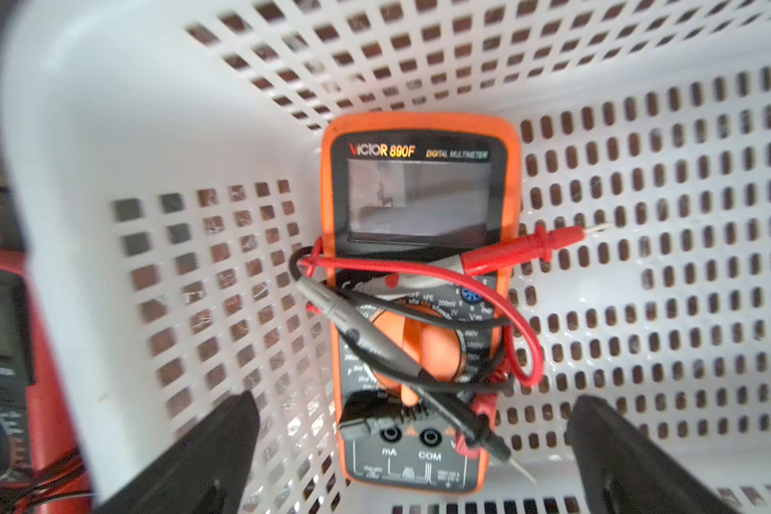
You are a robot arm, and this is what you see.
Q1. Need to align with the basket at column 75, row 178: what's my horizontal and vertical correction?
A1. 9.1 cm left, 5.7 cm up.

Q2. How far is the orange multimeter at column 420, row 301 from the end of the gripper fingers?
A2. 4.3 cm.

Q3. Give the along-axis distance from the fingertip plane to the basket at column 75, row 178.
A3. 2.1 cm.

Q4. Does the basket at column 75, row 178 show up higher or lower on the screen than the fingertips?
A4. Higher.

